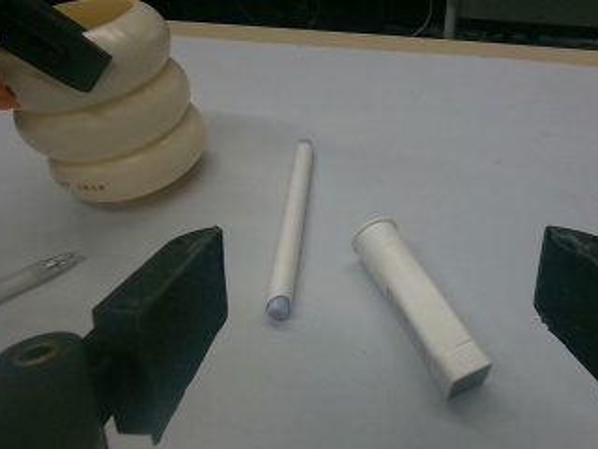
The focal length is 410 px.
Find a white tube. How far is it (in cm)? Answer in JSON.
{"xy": [458, 362], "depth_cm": 15.3}
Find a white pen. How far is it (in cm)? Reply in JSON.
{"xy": [40, 272], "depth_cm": 22.8}
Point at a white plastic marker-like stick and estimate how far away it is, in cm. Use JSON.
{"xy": [290, 240], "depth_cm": 22.3}
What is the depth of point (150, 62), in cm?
21.2
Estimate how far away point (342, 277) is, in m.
0.214
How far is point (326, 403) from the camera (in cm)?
16.8
